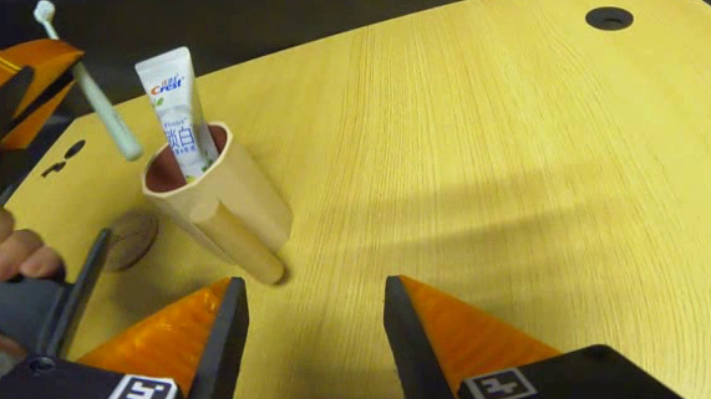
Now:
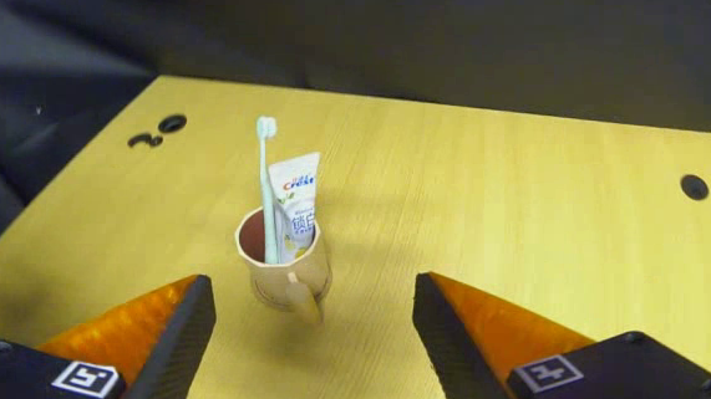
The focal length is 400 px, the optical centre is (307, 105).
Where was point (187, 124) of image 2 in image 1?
[85, 145]
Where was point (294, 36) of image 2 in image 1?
[120, 31]
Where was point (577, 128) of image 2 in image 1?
[434, 16]
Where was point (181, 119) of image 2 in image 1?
[81, 144]
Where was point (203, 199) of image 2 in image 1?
[80, 198]
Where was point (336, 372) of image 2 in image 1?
hidden
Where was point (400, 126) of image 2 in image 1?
[244, 81]
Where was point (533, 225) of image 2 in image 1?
[372, 125]
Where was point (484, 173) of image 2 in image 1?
[319, 92]
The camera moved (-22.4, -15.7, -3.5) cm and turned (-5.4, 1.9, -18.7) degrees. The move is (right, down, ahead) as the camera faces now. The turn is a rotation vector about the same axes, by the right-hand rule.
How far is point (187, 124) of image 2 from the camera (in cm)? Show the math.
Same point in image 1: (85, 145)
Lens distortion: too large to triangulate
Estimated depth ≈ 68.5 cm
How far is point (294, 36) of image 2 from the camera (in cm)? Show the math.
Same point in image 1: (120, 31)
Lens distortion: too large to triangulate
Estimated depth ≈ 57.1 cm
